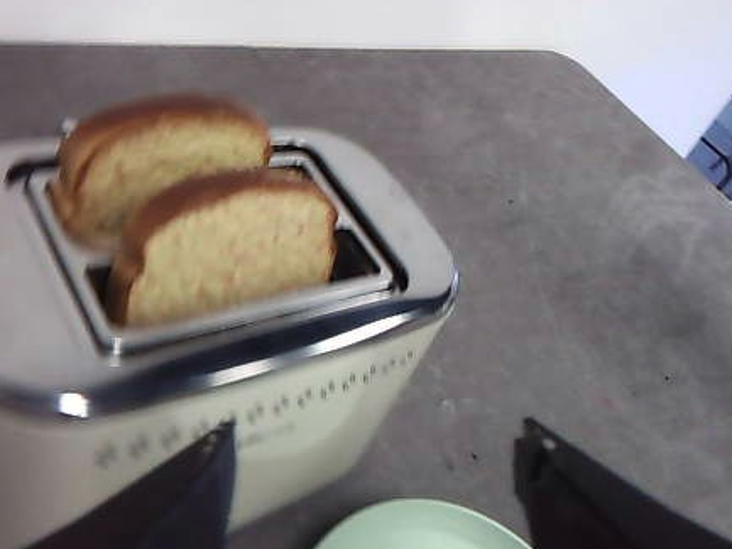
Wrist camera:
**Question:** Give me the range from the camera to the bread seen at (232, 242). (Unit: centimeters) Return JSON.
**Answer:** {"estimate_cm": 34.1}

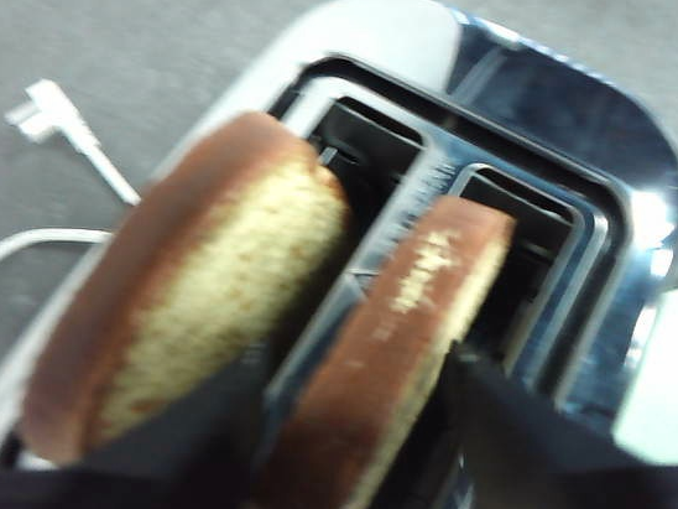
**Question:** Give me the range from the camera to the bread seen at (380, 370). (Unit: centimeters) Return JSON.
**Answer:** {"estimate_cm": 11.7}

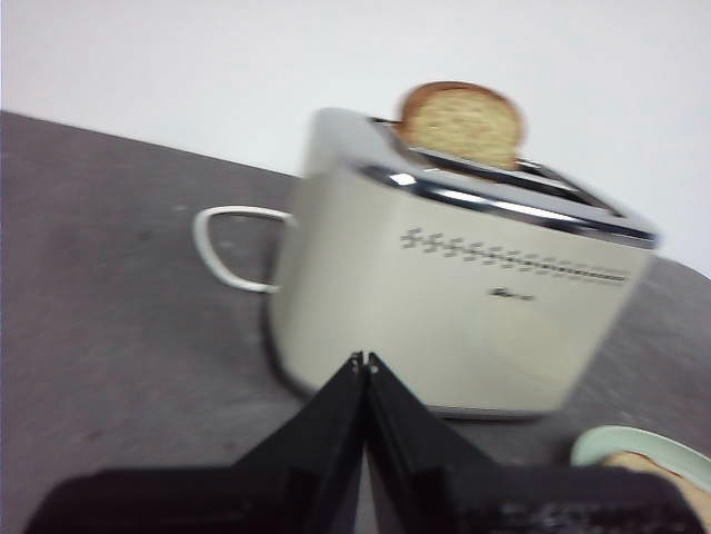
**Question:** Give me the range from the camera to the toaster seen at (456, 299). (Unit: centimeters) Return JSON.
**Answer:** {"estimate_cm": 31.7}

